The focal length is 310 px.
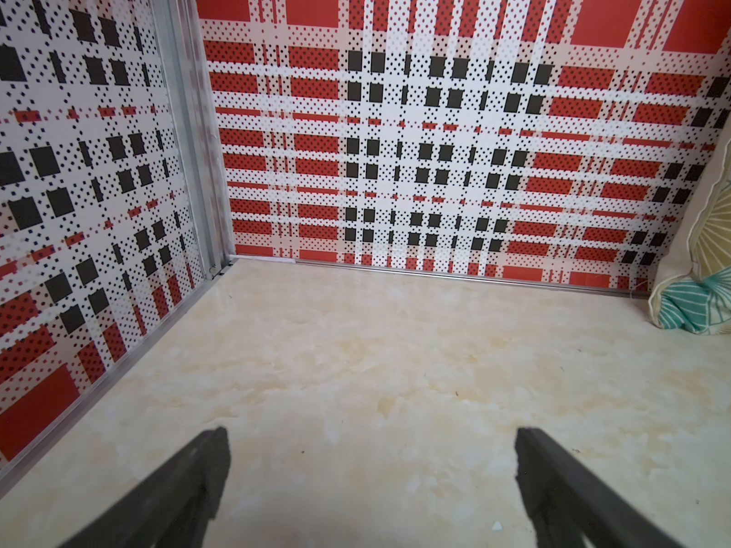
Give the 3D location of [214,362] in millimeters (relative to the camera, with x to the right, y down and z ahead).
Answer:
(-149, 82, 306)

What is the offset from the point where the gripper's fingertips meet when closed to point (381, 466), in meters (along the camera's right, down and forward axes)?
(0.011, 0.083, 0.133)

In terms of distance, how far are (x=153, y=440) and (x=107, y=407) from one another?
0.200 ft

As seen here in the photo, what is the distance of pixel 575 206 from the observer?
469 millimetres

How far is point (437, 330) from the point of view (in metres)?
0.366

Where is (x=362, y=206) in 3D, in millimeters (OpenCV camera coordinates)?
(-4, -101, 492)

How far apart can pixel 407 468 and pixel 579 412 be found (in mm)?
172

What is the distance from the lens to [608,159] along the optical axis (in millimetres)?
435

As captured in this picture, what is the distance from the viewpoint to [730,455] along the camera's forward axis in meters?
0.252

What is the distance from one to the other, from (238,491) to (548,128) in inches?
20.27

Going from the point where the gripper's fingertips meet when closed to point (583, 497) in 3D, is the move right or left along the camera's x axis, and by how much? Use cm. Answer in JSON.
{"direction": "right", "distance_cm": 4.6}

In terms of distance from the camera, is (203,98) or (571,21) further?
(203,98)

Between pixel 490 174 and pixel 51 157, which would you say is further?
pixel 490 174

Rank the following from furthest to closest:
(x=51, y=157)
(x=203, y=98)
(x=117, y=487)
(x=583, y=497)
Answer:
(x=203, y=98) > (x=51, y=157) > (x=117, y=487) > (x=583, y=497)

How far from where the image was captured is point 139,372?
0.961 feet

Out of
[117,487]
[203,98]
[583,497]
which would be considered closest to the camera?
[583,497]

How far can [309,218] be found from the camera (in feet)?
1.661

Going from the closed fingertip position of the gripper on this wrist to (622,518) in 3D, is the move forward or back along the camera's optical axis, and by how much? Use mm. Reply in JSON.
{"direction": "back", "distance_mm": 35}

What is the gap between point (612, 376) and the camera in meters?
0.319

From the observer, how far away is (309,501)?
0.206 m

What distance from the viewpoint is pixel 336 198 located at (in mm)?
489

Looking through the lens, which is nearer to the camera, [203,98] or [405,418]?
[405,418]

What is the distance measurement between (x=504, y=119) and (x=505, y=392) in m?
0.334

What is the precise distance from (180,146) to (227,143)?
65 millimetres

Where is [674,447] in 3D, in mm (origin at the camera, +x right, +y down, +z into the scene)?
(256, 135, 254)

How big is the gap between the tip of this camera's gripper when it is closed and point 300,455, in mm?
164

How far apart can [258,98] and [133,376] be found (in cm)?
35.5
